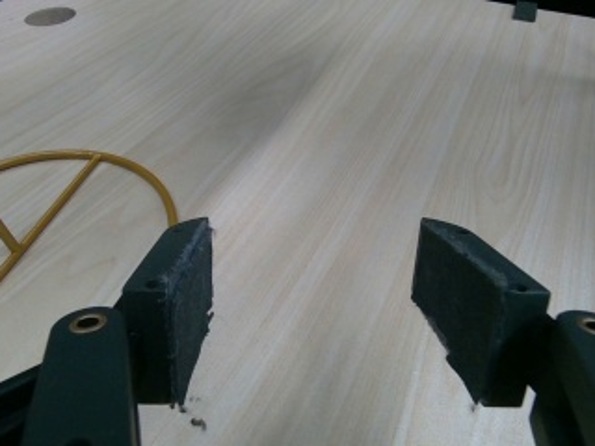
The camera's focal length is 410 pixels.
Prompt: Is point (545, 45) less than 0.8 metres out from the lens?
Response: yep

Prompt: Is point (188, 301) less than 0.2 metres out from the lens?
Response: yep

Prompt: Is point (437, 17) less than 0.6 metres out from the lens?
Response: yep

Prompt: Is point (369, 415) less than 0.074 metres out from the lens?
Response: nope

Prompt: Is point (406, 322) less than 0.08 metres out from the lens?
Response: nope

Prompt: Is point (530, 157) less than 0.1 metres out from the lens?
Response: nope

